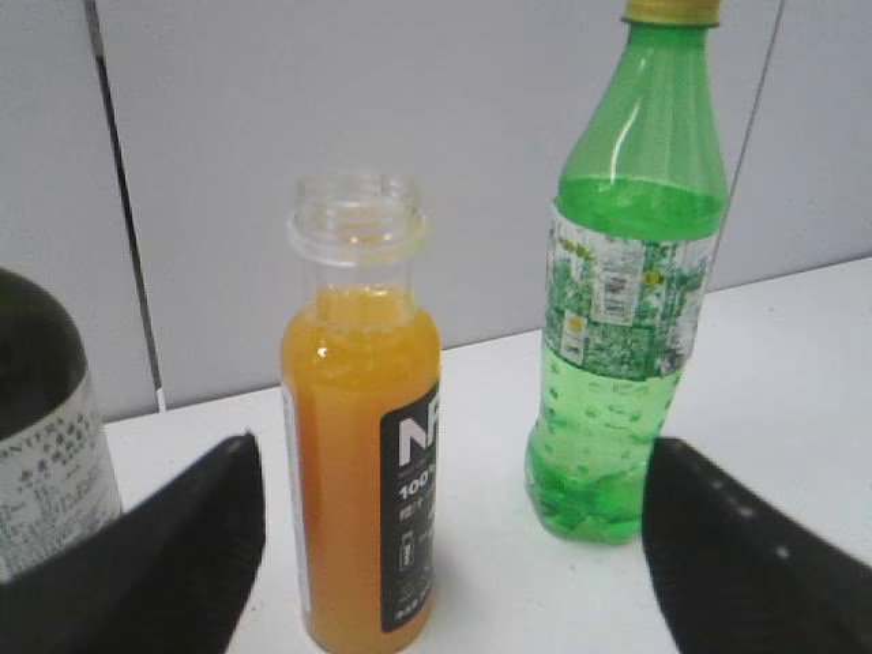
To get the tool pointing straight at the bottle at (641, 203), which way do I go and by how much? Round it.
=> The offset is 7 cm right and 2 cm up.
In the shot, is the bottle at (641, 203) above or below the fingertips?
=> The bottle at (641, 203) appears above the fingertips in the shot.
